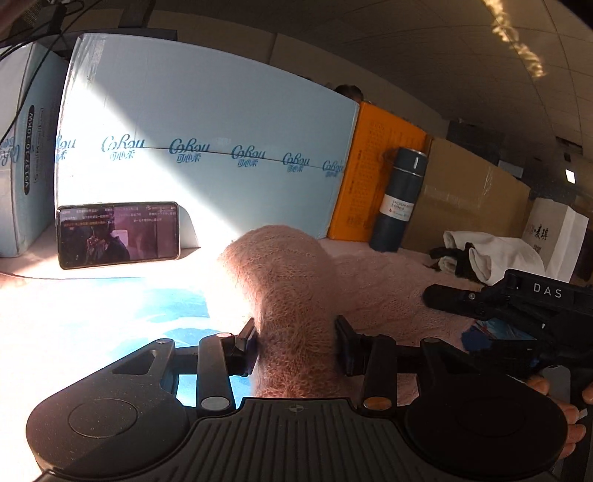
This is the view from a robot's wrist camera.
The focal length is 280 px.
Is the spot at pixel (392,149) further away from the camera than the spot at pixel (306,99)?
Yes

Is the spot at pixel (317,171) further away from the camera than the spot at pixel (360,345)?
Yes

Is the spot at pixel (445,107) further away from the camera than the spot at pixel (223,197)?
Yes

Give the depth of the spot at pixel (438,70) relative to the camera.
Approx. 2883 mm

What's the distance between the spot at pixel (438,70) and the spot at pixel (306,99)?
Approx. 3982 mm

